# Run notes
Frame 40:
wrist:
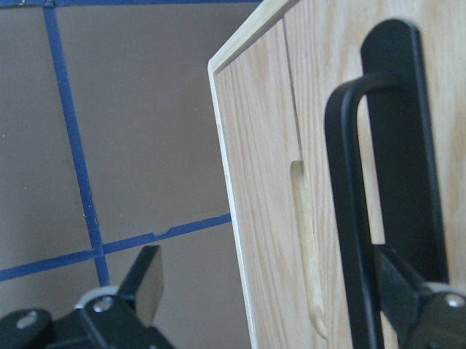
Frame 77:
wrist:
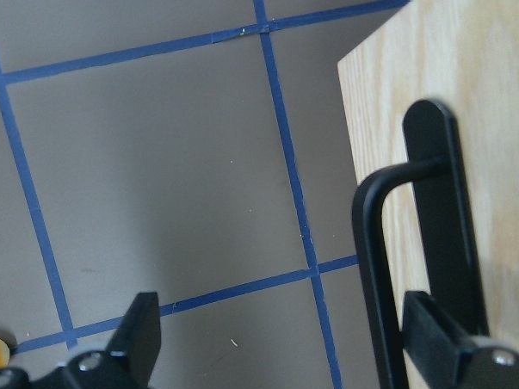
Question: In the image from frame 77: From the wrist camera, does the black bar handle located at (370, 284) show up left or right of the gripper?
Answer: Right.

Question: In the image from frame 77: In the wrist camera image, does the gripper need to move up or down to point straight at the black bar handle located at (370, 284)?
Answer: Up.

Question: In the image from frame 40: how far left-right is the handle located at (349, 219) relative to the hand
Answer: 3.2cm right.

